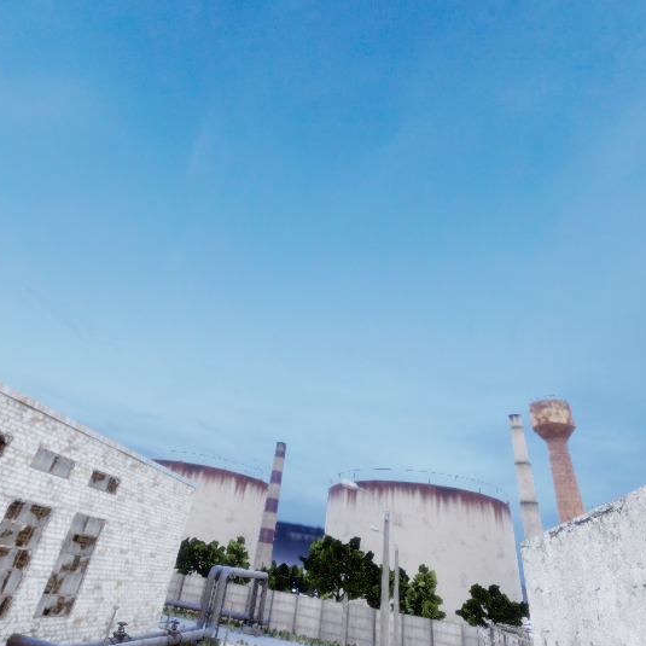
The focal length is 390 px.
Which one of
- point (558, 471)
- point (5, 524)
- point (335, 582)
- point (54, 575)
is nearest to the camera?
point (54, 575)

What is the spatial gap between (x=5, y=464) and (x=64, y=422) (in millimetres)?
3419

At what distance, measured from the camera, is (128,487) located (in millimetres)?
26256

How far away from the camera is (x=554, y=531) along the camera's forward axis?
12314 mm

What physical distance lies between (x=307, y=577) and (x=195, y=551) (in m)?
16.2

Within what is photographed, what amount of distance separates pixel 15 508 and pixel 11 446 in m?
13.2

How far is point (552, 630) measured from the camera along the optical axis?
41.1ft

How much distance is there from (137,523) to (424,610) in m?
34.5

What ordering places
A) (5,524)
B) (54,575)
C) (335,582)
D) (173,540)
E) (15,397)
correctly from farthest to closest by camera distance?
1. (335,582)
2. (173,540)
3. (5,524)
4. (54,575)
5. (15,397)

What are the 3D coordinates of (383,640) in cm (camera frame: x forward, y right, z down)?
(1662, 252, 1379)

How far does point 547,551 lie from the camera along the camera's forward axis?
12946 millimetres

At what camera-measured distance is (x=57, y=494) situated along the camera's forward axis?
20.7 metres

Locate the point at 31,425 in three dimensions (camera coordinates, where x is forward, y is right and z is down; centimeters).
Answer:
(1931, -1536, 547)

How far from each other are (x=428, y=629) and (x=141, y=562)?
30.6m

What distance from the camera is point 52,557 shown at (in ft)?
66.6

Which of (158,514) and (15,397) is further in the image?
(158,514)

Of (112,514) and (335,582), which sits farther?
(335,582)

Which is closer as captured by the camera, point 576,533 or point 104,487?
point 576,533

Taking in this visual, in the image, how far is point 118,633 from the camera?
20.8 metres

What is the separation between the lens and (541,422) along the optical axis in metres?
80.2

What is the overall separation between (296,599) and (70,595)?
2908 cm

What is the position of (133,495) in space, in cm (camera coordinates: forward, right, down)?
(2673, -1372, 1251)

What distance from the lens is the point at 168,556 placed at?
30.6 m
